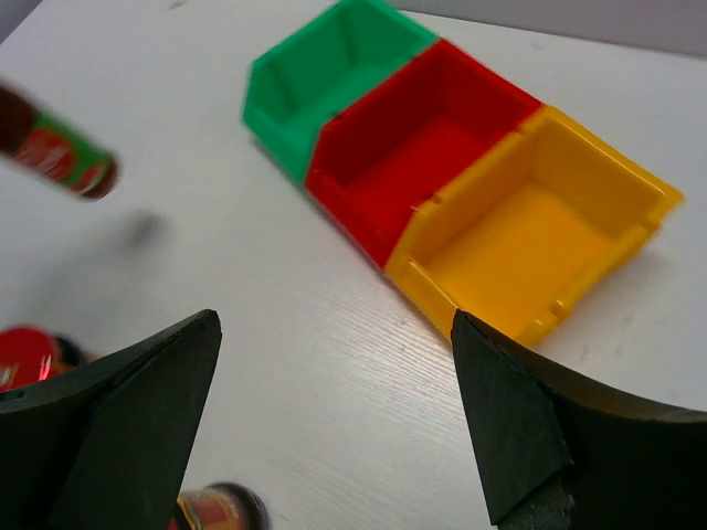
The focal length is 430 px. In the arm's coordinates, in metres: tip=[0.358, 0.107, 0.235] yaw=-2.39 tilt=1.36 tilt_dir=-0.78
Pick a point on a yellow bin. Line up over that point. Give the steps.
Yellow bin: pixel (550, 212)
Going straight down, the gripper lands at: (394, 415)
Gap right in the picture ≈ 0.146 m
Gap up in the picture ≈ 0.168 m
Picture right, in the arm's axes = (cos(yaw), sin(yaw)) = (cos(-2.39), sin(-2.39)) = (-0.731, -0.683)
Picture up, in the arm's axes = (-sin(yaw), cos(yaw)) = (0.683, -0.731)
Move = gap right × picture right + gap up × picture up = 0.146 × (-0.731, -0.683) + 0.168 × (0.683, -0.731) = (0.008, -0.223) m
Target = tip + move = (0.358, 0.107) + (0.008, -0.223) = (0.366, -0.116) m
Length of the move = √(0.008² + (-0.223)²) = 0.223 m
Lined up already (within 0.02 m)? 0.223 ≥ 0.02, so no
